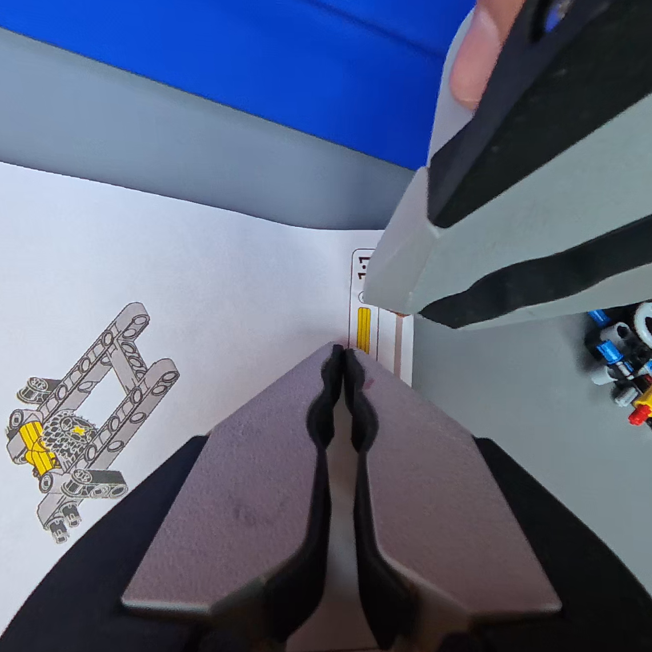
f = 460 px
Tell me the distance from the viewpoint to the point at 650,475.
approx. 6.8 in
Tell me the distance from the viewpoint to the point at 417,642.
approx. 2.6 in
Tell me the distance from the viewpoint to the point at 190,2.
approx. 5.8 in
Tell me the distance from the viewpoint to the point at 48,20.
approx. 6.4 in
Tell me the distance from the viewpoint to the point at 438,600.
approx. 2.3 in
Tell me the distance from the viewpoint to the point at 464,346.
approx. 6.8 in
